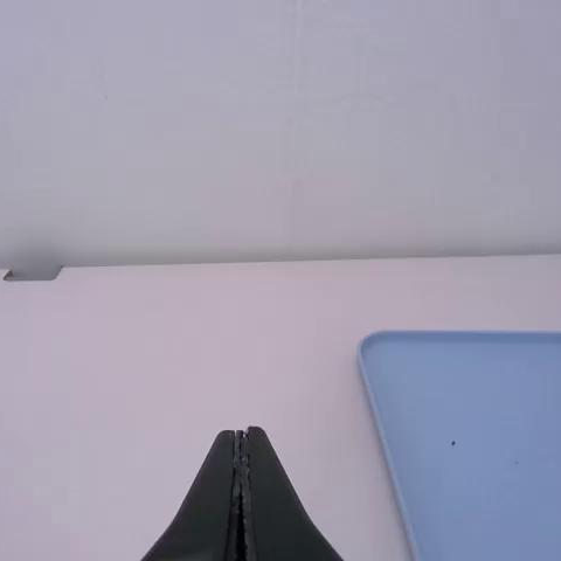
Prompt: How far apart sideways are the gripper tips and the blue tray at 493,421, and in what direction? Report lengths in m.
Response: 0.195 meters right

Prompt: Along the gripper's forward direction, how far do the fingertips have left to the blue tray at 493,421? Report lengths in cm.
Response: 20.1 centimeters

